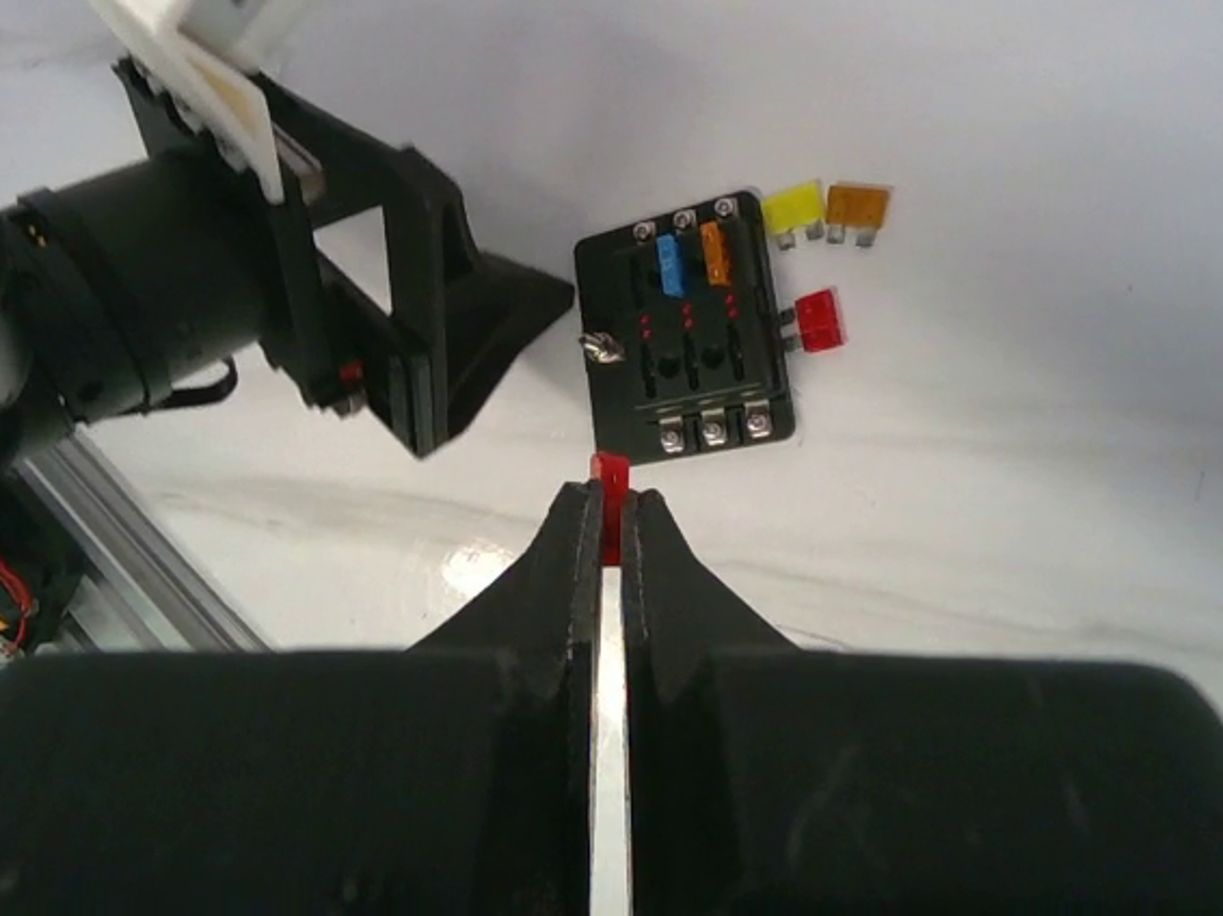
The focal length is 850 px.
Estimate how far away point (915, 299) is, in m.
0.261
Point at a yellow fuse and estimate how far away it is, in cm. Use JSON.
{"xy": [798, 208], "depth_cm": 27.9}
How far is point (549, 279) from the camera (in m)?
0.291
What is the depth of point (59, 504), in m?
0.444
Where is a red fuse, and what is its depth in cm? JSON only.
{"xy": [817, 312], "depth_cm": 27.2}
